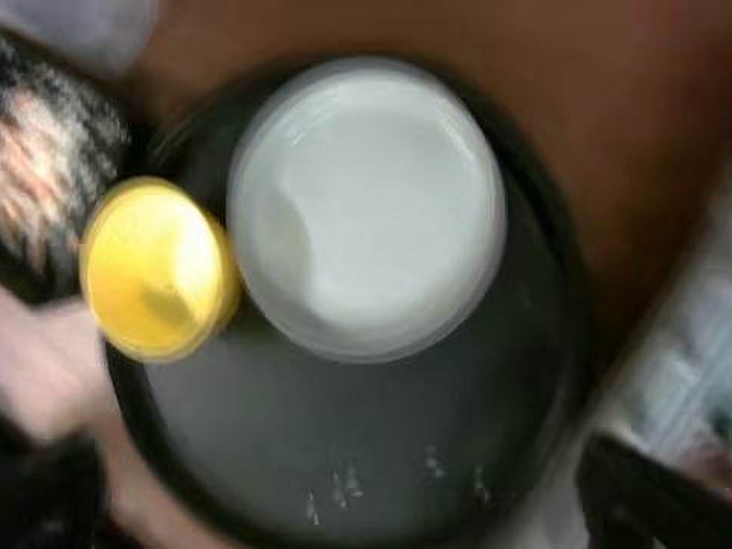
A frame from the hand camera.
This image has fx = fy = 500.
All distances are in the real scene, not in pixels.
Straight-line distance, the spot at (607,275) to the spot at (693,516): 0.262 meters.
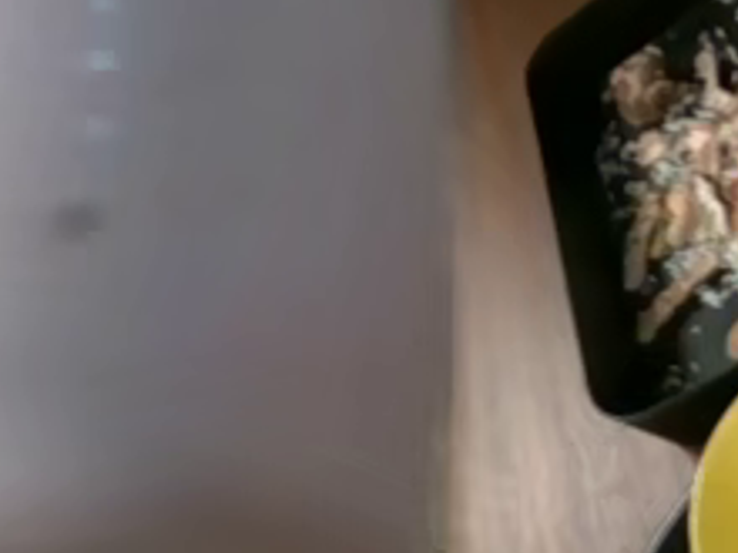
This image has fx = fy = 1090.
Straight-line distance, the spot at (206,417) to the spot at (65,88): 0.028 meters.
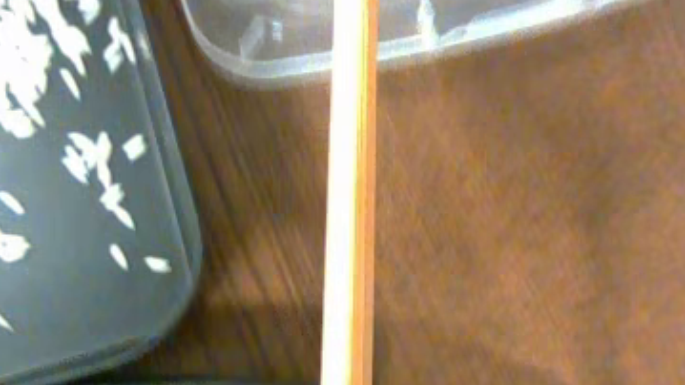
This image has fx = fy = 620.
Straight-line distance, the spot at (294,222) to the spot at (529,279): 0.070 meters.
